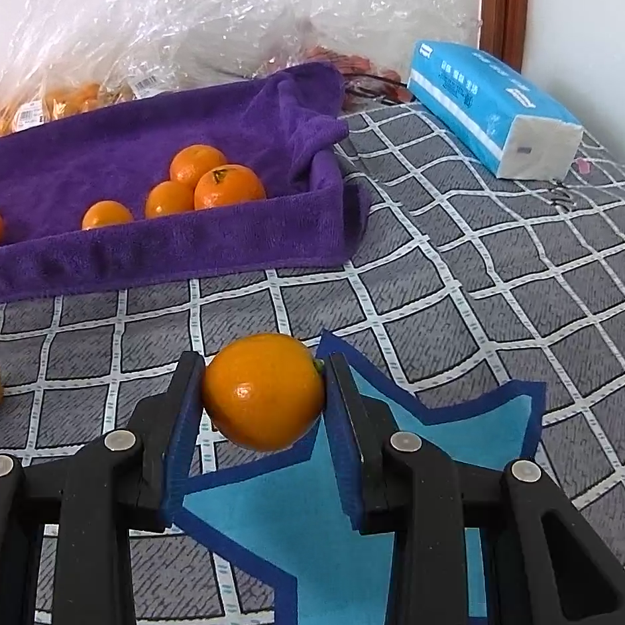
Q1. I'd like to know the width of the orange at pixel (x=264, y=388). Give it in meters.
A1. 0.032 meters

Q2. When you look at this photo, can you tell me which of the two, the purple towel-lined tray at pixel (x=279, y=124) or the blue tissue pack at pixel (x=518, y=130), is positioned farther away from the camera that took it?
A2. the purple towel-lined tray

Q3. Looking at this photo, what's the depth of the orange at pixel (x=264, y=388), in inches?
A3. 3.8 inches

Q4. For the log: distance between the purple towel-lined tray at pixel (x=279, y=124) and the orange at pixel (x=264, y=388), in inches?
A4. 10.3 inches

